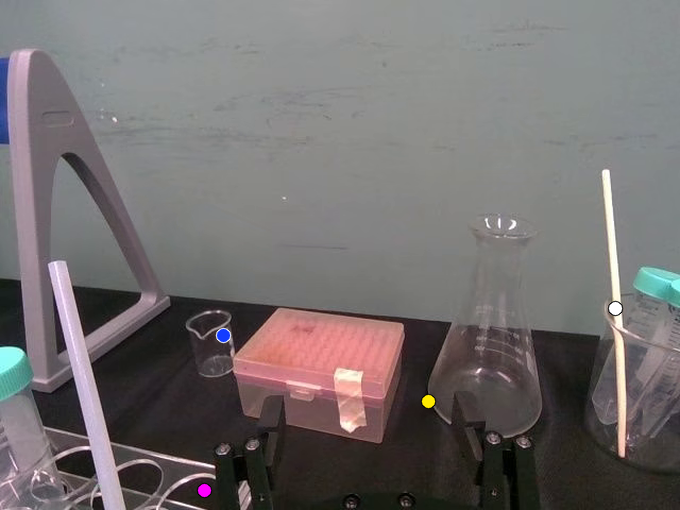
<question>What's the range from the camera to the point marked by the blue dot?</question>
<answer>Roughly 366 mm.</answer>
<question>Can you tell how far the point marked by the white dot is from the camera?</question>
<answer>Looks like 278 mm.</answer>
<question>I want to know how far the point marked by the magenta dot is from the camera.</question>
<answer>The camera is 271 mm from the point marked by the magenta dot.</answer>
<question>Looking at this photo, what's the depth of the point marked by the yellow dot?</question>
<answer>Roughly 337 mm.</answer>
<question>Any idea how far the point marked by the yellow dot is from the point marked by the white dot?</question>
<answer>About 152 mm apart.</answer>
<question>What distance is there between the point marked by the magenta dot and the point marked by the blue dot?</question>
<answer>The distance is about 128 mm.</answer>
